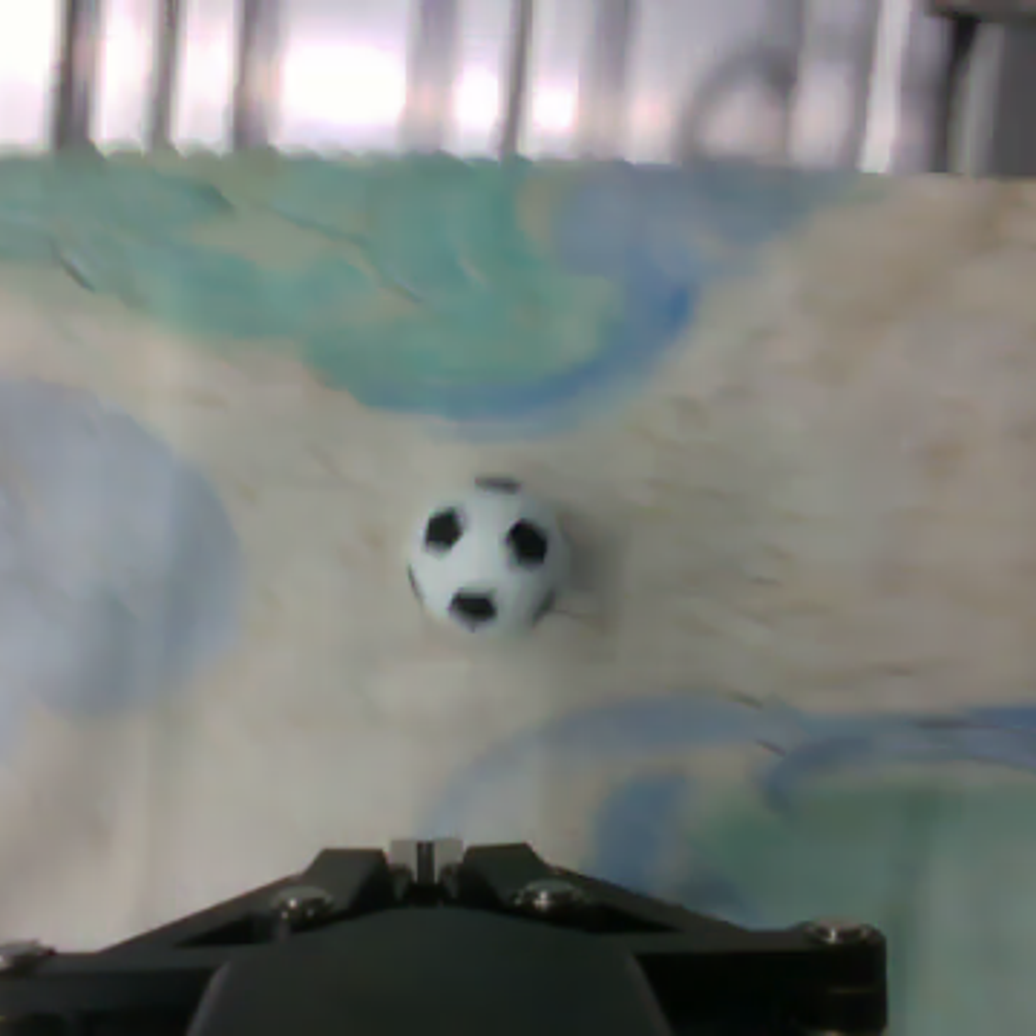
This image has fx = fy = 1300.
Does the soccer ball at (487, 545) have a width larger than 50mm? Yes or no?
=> no
